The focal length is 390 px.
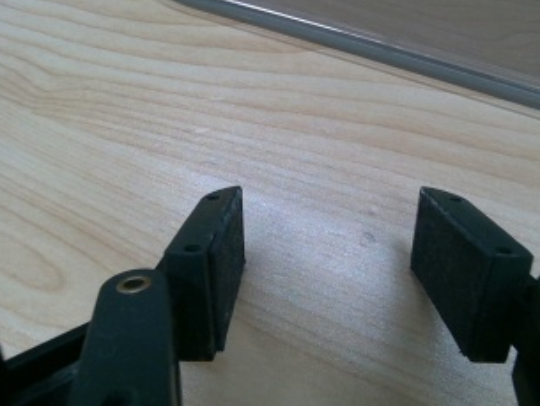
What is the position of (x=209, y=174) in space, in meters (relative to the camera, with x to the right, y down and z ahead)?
(-0.019, -0.009, 0.125)

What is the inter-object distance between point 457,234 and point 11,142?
0.14 meters

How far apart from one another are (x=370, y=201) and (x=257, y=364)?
0.06m

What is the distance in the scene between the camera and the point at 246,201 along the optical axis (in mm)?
119

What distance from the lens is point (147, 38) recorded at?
0.16 metres

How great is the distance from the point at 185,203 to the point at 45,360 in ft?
0.20

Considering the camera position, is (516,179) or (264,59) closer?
(516,179)

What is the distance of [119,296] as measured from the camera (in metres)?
0.07

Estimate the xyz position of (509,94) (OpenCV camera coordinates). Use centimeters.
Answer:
(8.6, -3.9, 13.2)

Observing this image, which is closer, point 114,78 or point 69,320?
point 69,320

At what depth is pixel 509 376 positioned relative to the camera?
0.09 meters

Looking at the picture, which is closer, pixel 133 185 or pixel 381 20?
pixel 133 185

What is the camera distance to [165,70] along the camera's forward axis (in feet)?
0.50

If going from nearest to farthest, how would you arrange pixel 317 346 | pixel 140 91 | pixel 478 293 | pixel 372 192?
pixel 478 293 < pixel 317 346 < pixel 372 192 < pixel 140 91

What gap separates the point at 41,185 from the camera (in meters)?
0.13

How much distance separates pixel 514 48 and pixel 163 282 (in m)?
0.15

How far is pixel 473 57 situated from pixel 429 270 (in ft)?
0.33

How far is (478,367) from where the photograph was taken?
9.1 centimetres

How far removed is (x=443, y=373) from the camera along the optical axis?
0.298 ft

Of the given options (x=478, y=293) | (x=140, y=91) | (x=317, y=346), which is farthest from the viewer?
(x=140, y=91)

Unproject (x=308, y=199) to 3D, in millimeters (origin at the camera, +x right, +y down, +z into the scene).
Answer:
(12, -1, 118)

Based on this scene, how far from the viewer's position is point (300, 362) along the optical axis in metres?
0.10
